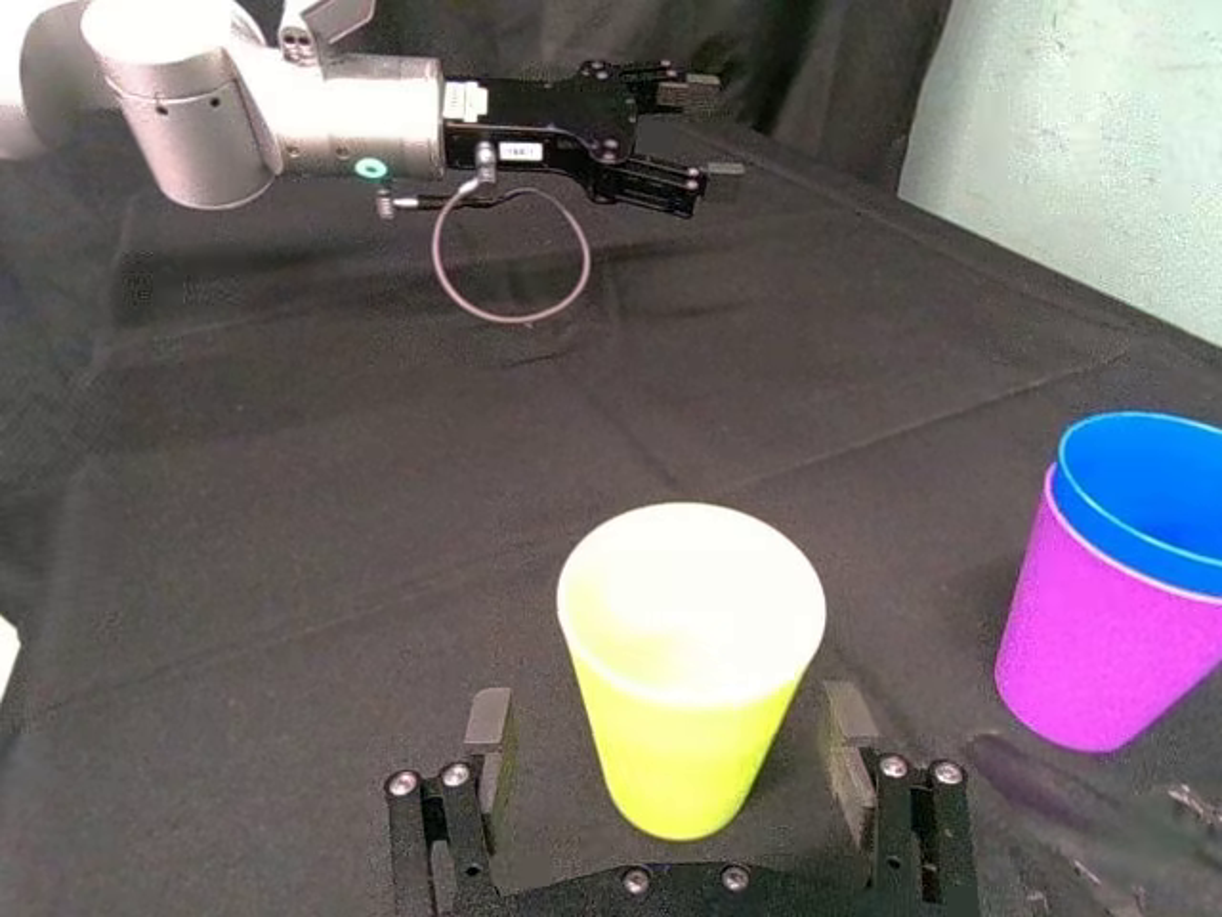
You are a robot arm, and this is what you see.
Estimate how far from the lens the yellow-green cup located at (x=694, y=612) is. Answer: 20.7 centimetres
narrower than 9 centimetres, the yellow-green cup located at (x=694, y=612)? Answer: yes
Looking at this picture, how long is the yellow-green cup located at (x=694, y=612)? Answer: 8.5 centimetres
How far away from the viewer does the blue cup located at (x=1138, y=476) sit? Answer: 22.6 centimetres
